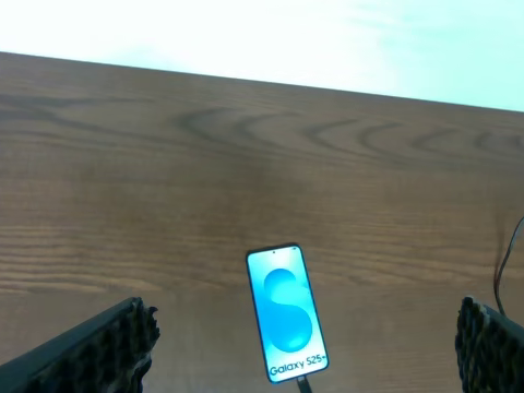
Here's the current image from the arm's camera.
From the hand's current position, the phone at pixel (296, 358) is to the left.
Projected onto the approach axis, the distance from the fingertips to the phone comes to 22.1cm.
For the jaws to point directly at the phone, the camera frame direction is down.
